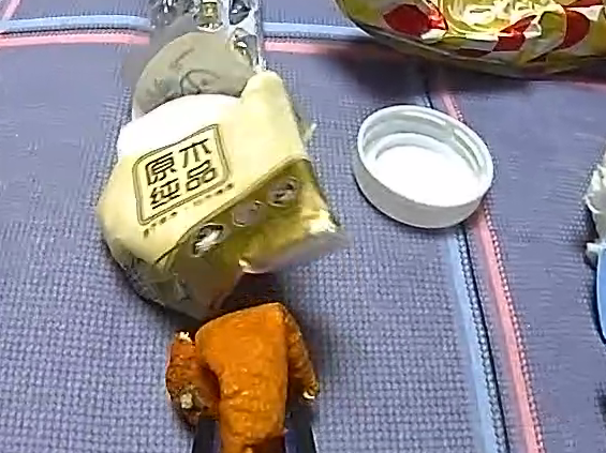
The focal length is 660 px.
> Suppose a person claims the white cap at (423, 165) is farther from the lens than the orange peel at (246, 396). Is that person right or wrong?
right
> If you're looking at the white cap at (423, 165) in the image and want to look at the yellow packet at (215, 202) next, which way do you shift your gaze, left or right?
left
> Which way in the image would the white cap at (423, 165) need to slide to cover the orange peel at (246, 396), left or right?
left
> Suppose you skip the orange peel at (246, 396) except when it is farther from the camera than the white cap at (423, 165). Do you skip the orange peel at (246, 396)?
yes
